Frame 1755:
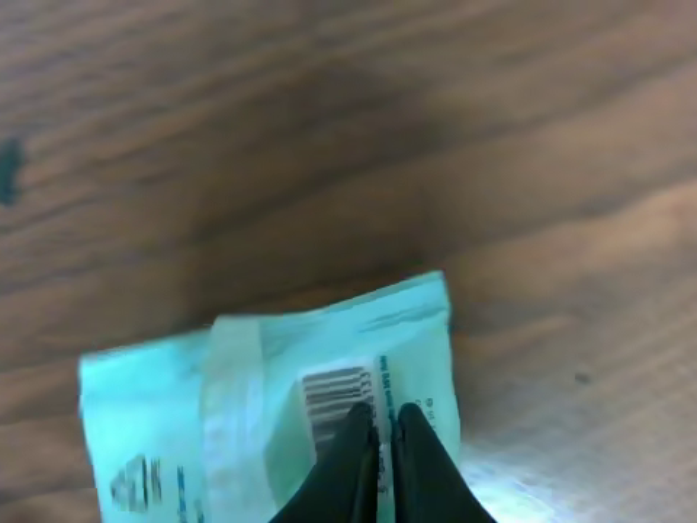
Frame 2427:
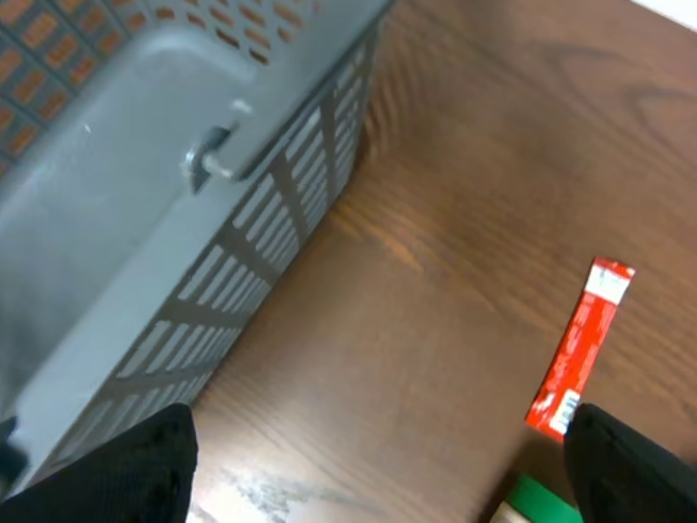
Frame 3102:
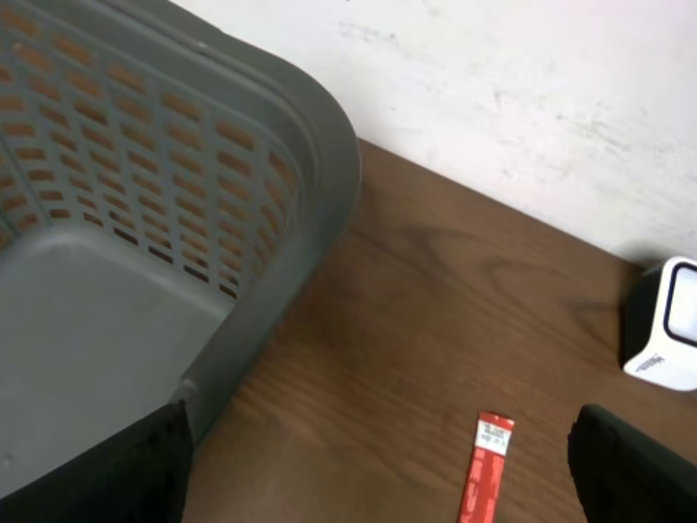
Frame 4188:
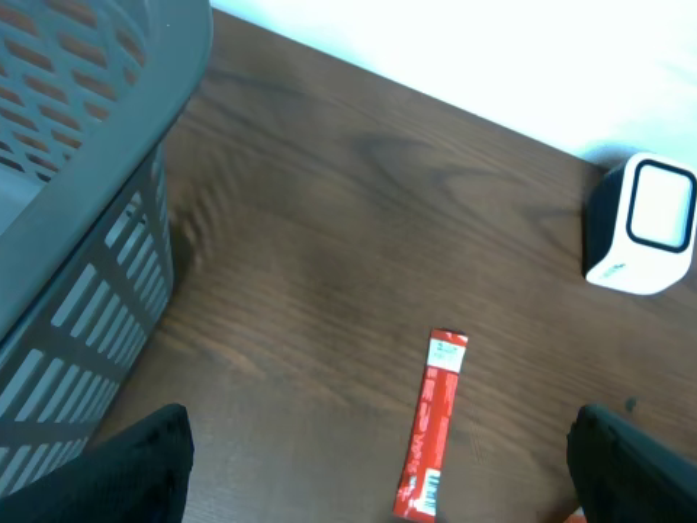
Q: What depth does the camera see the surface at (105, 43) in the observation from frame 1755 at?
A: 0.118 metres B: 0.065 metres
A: A
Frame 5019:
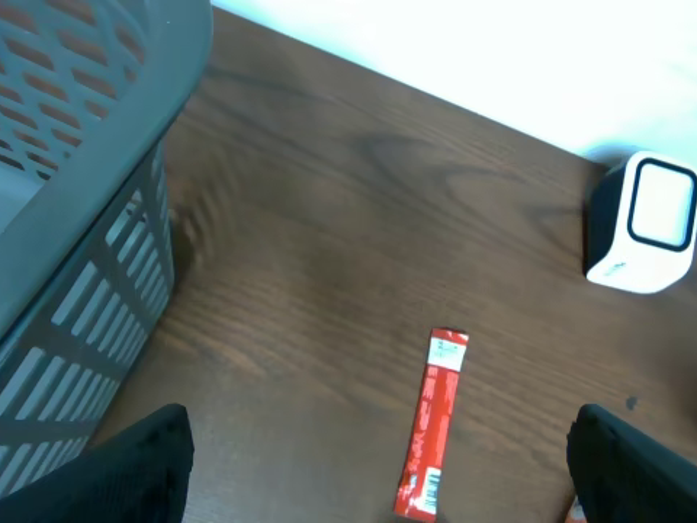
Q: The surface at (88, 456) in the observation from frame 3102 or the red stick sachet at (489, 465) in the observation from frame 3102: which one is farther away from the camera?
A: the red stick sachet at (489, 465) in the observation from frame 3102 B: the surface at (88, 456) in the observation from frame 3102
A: A
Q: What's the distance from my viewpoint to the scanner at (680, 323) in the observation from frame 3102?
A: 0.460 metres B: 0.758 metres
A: A
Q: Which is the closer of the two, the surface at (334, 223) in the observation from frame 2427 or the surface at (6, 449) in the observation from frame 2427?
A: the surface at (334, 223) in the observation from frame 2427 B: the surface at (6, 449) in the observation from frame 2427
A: B
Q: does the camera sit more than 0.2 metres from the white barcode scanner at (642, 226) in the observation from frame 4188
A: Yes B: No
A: A
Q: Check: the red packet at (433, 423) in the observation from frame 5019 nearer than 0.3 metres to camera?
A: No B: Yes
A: A
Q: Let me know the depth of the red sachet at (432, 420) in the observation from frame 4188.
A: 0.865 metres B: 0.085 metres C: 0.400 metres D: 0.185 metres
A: C
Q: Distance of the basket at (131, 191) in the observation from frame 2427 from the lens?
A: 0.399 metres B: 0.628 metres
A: A
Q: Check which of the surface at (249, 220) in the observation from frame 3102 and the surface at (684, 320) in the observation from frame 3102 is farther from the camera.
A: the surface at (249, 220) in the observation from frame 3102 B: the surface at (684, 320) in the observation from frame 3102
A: B
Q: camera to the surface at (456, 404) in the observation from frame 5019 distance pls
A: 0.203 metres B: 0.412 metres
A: B
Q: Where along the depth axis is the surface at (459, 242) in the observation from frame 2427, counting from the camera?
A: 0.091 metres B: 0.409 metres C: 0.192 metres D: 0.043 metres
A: B
